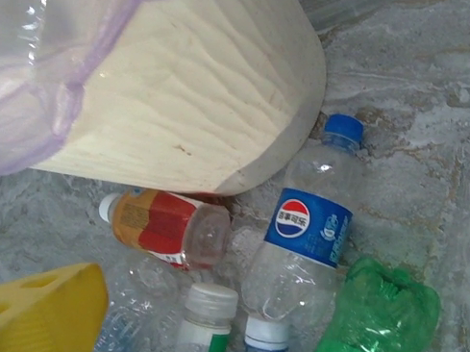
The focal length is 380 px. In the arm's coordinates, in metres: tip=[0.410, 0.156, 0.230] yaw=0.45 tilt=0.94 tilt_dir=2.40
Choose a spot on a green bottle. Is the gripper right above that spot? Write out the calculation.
Green bottle: pixel (385, 315)
Going straight down, the gripper lands at: (411, 289)
Error right in the picture: about -0.015 m
Error up in the picture: about -0.014 m
Picture right, in the arm's axes = (cos(yaw), sin(yaw)) = (cos(0.45), sin(0.45)) = (0.900, 0.435)
Picture up, in the arm's axes = (-sin(yaw), cos(yaw)) = (-0.435, 0.900)
Move = error right * picture right + error up * picture up = -0.015 * (0.900, 0.435) + (-0.014) * (-0.435, 0.900) = (-0.007, -0.019) m
New position = tip + move = (0.410, 0.156) + (-0.007, -0.019) = (0.403, 0.137) m
Distance to move = sqrt((-0.007)^2 + (-0.019)^2) = 0.02025 m
Lined up (within 0.02 m)? 0.02025 >= 0.02, so no
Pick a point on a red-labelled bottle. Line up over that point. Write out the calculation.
Red-labelled bottle: pixel (183, 231)
Going straight down, the gripper lands at: (411, 289)
Error right in the picture: about -0.167 m
Error up in the picture: about 0.047 m
Picture right, in the arm's axes = (cos(yaw), sin(yaw)) = (cos(0.45), sin(0.45)) = (0.900, 0.435)
Picture up, in the arm's axes = (-sin(yaw), cos(yaw)) = (-0.435, 0.900)
Move = error right * picture right + error up * picture up = -0.167 * (0.900, 0.435) + 0.047 * (-0.435, 0.900) = (-0.171, -0.030) m
New position = tip + move = (0.410, 0.156) + (-0.171, -0.030) = (0.239, 0.126) m
Distance to move = sqrt((-0.171)^2 + (-0.030)^2) = 0.174 m
Lined up already (within 0.02 m)? 0.174 >= 0.02, so no
